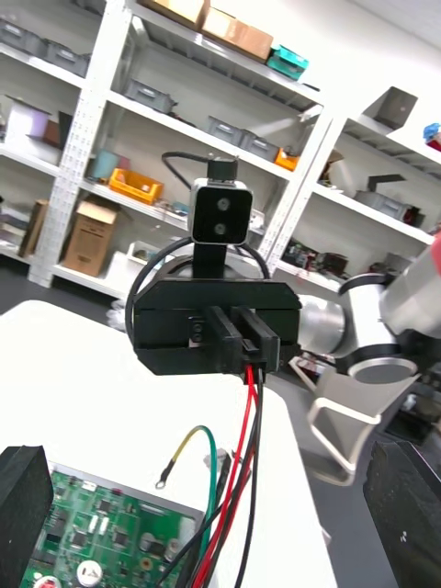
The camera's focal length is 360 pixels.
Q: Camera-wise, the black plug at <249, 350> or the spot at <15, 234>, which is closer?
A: The black plug at <249, 350>
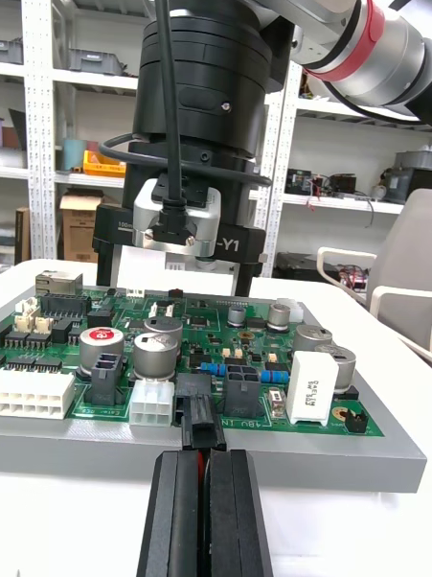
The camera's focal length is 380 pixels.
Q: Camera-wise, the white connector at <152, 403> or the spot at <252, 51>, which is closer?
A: The white connector at <152, 403>
